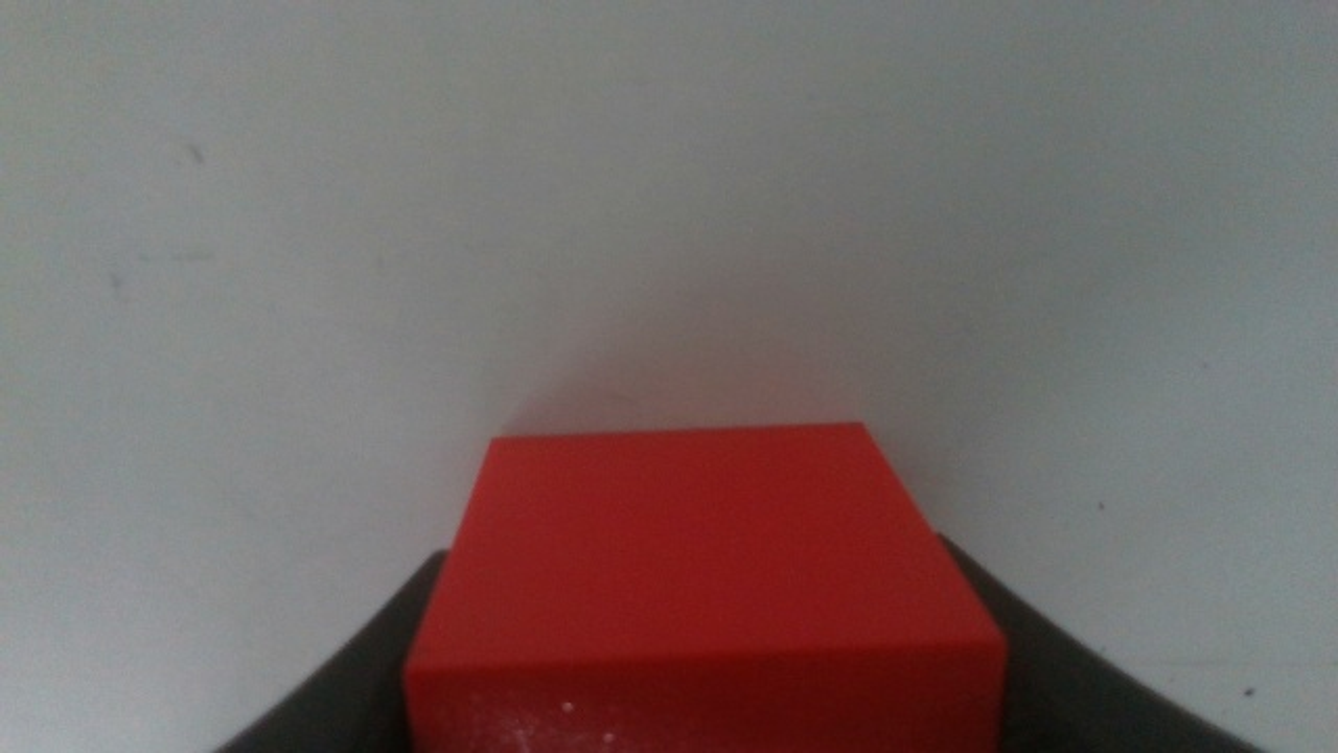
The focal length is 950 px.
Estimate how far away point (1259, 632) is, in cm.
14.1
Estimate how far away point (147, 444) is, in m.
0.120
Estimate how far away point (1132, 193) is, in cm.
12.1
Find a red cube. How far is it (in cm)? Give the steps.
Pixel: (703, 597)
Opposite edges: (435, 588), (969, 588)
Span in the image = 969 - 435 = 534 px
Actual span ≈ 5.4 cm
Distance = focal length · actual span / span in the image = 950 · 5.4 / 534 = 9.6 cm
